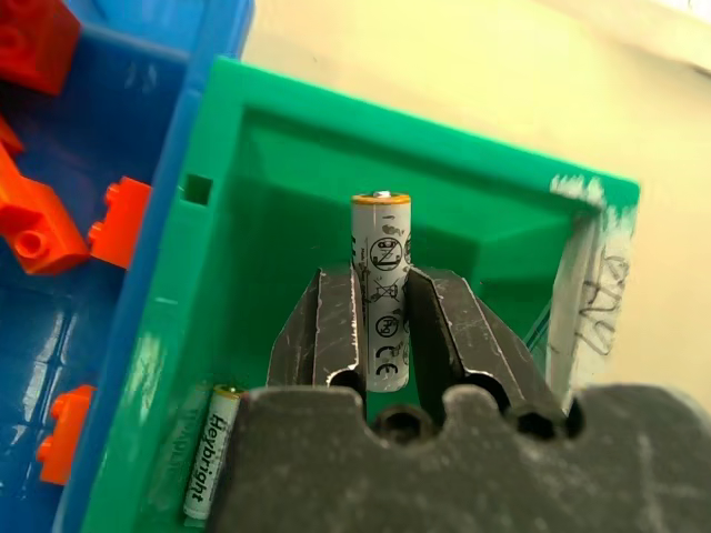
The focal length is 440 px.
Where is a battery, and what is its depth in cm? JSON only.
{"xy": [381, 213], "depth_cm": 10.0}
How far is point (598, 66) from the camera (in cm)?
19.7
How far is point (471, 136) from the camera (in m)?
0.11
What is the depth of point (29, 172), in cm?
16.2
